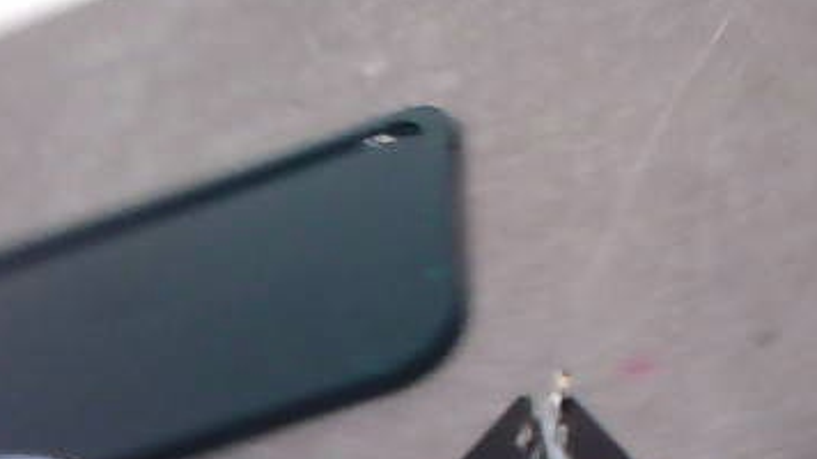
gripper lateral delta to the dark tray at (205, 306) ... 5.0 in to the left
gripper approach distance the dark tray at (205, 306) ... 9.3 in
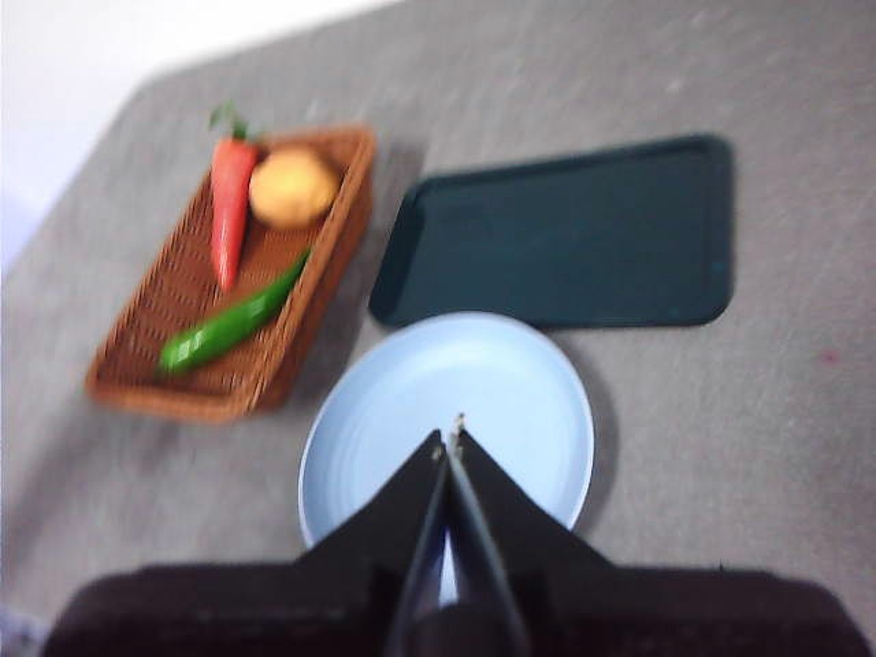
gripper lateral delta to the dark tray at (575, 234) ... 3.7 in to the right
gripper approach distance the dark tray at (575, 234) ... 13.2 in
